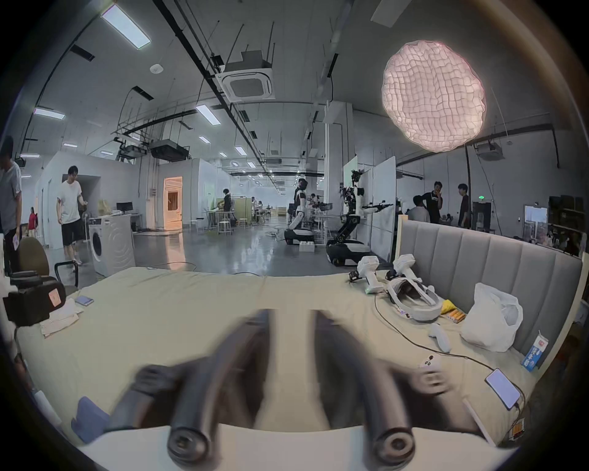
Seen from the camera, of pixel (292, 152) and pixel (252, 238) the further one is pixel (292, 152).
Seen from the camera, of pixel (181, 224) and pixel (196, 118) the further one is pixel (181, 224).
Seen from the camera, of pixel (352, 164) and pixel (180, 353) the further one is pixel (352, 164).
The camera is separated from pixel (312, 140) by 6.41 meters.
